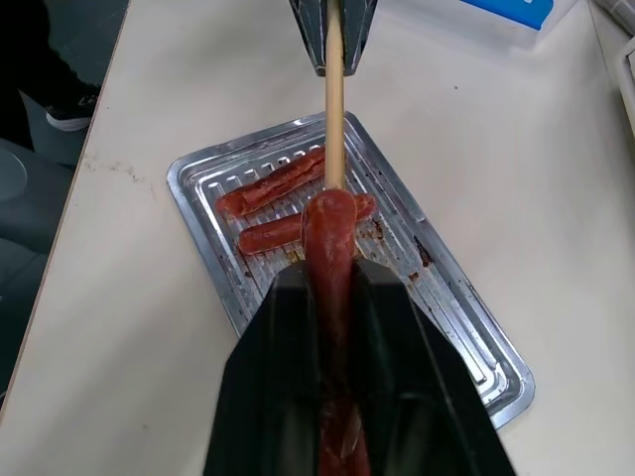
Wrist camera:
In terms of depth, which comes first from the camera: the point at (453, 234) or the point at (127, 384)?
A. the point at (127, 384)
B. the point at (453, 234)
A.
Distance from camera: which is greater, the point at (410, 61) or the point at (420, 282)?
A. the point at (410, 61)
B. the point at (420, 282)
A.
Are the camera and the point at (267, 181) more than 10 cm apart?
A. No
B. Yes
B.
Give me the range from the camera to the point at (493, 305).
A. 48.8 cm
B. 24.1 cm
B.
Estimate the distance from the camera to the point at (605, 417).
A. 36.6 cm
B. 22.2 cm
B.
